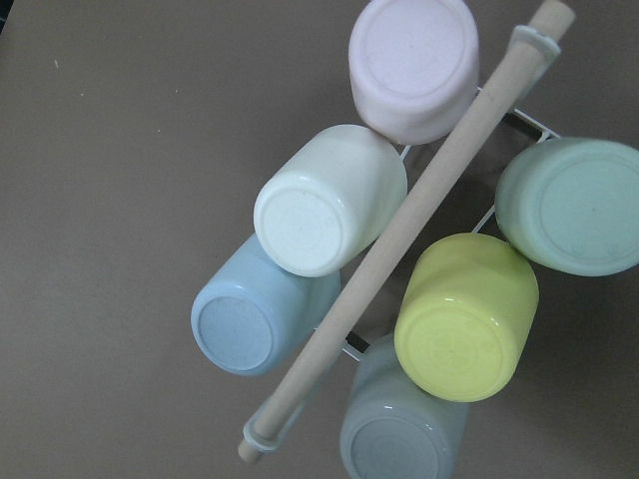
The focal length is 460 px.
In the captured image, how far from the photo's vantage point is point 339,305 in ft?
0.699

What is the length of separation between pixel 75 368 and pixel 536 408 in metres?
0.440

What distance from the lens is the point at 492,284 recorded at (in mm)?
222

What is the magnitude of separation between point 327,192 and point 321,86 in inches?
7.46

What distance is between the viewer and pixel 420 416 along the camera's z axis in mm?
223

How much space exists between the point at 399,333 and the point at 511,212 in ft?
0.256

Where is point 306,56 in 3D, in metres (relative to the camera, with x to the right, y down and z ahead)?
(-0.011, -0.152, 0.379)

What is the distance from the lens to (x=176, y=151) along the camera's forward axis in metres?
0.422

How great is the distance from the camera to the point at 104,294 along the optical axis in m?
0.462

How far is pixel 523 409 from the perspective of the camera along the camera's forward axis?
362mm

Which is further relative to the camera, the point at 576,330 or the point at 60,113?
the point at 60,113

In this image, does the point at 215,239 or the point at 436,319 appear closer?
the point at 436,319

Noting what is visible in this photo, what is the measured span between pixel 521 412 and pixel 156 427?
0.340 m

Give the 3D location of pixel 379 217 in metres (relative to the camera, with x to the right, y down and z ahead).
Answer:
(0.032, -0.013, 0.246)

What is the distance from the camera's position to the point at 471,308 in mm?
208

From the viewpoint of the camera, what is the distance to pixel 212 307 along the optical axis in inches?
9.68

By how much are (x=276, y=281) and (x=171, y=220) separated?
222 mm

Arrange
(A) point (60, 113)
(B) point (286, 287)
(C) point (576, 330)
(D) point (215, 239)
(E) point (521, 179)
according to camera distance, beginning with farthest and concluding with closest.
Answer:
(A) point (60, 113)
(D) point (215, 239)
(C) point (576, 330)
(B) point (286, 287)
(E) point (521, 179)

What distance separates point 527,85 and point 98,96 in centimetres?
39.3

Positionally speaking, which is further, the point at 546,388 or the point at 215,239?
the point at 215,239

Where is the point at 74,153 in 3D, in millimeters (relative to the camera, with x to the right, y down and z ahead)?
(-240, -87, 453)

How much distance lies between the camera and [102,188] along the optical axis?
0.448 meters

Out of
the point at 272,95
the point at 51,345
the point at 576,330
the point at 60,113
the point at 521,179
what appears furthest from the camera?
the point at 51,345
